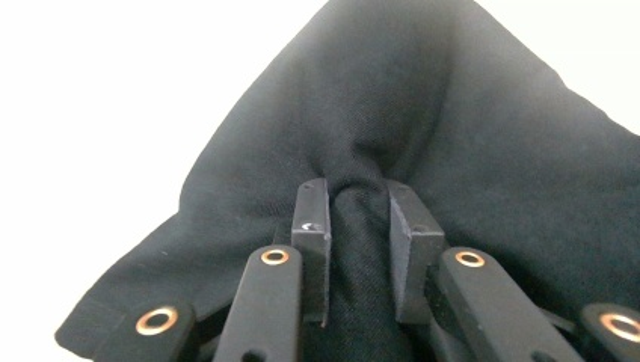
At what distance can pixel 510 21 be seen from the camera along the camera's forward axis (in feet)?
0.489

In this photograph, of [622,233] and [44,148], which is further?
[44,148]

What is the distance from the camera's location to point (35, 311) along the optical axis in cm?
15.9

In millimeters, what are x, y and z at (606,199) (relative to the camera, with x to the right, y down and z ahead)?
(80, 5, 91)

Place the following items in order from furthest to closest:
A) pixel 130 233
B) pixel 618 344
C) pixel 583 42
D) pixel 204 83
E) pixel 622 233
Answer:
pixel 204 83 > pixel 130 233 > pixel 583 42 > pixel 622 233 > pixel 618 344

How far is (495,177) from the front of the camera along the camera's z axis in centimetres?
10.4

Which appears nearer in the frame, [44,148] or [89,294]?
[89,294]

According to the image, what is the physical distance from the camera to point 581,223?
0.091 meters

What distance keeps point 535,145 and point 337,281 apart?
0.245 ft

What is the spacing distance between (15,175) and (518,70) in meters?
0.278

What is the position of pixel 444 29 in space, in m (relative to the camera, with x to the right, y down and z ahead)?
(0.042, -0.051, 0.110)

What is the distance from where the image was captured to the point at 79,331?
0.318 feet

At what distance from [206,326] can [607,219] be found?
0.348 ft

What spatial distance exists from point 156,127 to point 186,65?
4.4 centimetres

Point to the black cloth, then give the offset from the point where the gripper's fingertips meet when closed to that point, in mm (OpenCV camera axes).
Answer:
(363, 113), offset (5, -27, -11)

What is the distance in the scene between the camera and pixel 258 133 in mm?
115

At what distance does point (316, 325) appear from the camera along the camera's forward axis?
0.255ft

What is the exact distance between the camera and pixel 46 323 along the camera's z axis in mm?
154
